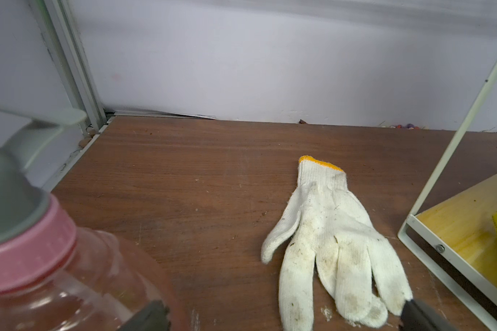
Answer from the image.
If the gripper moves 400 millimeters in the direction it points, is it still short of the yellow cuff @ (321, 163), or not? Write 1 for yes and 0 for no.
0

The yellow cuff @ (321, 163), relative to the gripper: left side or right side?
right

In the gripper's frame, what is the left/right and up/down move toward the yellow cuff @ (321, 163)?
right: 55 millimeters / down: 47 millimeters

